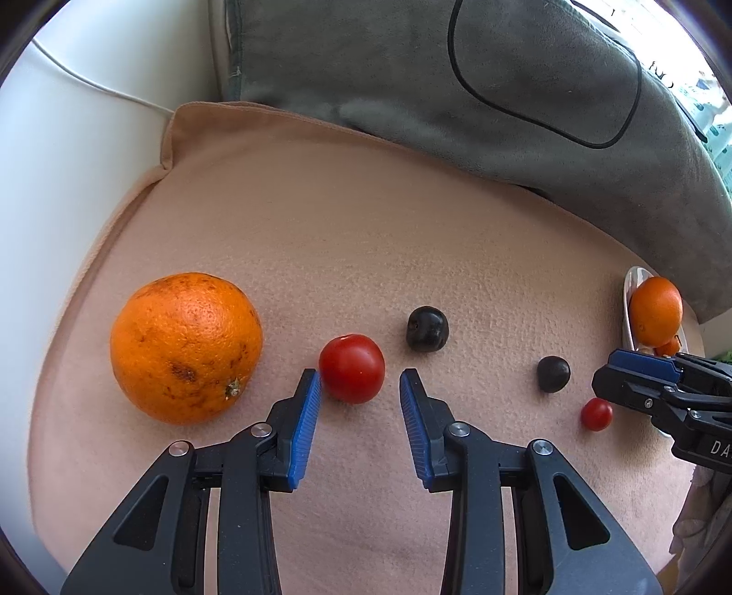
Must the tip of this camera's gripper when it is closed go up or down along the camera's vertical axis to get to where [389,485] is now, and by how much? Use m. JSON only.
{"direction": "down", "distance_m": 0.056}

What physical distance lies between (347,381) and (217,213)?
14.6 cm

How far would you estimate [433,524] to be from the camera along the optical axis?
11.1 cm

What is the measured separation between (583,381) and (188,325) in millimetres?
241

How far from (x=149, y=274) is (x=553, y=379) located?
0.267 metres

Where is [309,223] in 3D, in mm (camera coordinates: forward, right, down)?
(178, -34, -53)

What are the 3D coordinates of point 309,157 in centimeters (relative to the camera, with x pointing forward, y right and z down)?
(20.5, -4.2, -11.9)

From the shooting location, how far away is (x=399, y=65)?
15.6cm

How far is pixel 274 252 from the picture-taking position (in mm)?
166

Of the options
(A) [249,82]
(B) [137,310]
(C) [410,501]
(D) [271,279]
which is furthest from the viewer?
(A) [249,82]

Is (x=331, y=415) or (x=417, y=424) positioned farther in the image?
(x=331, y=415)

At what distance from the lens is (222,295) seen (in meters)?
0.098

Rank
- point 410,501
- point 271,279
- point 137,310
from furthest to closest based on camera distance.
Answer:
1. point 271,279
2. point 410,501
3. point 137,310

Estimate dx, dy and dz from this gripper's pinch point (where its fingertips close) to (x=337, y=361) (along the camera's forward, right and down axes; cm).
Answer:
(-0.9, -1.0, -1.0)

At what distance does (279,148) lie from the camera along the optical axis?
0.676 ft

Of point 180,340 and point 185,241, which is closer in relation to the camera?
point 180,340

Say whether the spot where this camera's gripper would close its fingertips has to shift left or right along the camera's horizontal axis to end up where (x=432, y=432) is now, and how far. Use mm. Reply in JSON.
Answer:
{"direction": "right", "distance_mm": 22}

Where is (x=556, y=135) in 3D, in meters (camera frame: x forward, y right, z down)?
(0.159, 0.161, -0.138)

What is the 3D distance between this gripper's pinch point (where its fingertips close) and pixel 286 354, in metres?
0.042

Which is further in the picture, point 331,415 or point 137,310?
point 331,415

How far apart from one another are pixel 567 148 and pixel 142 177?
0.355 metres

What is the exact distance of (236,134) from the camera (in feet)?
0.648

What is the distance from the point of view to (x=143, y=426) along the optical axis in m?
0.110

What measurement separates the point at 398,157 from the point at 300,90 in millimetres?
112

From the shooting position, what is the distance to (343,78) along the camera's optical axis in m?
0.183

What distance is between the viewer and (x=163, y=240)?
0.523 feet
